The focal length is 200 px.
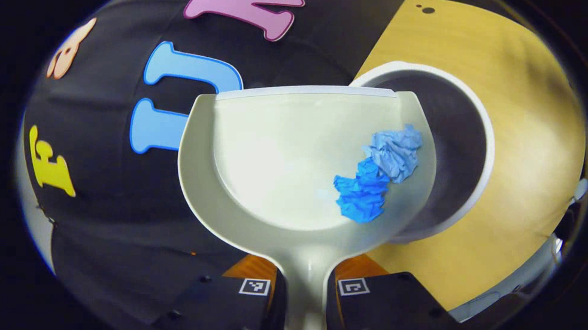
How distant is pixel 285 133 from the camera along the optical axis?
153 millimetres

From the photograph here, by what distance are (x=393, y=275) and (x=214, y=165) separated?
0.156m

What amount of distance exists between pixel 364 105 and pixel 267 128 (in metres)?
0.085

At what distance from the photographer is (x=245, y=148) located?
0.504 feet

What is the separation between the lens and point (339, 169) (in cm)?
14.9

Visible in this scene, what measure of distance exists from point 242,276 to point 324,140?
4.91 inches

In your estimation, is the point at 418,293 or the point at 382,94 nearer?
the point at 418,293

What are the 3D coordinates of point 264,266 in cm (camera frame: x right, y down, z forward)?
(-1.8, 6.7, 9.6)

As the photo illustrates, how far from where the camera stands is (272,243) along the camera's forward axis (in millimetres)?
120

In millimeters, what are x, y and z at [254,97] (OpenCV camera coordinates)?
(-35, -66, 153)

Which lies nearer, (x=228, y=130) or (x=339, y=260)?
(x=339, y=260)

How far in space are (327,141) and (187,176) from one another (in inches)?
4.42

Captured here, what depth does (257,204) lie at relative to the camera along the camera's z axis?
14.8cm

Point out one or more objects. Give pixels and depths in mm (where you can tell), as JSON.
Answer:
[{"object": "garbage bin", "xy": [480, 147]}, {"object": "wooden desktop", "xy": [526, 128]}, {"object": "dustpan", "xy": [279, 165], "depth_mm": 152}]

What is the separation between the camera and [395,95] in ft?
0.478

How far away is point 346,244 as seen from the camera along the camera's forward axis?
0.366 ft

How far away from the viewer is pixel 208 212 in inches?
4.78
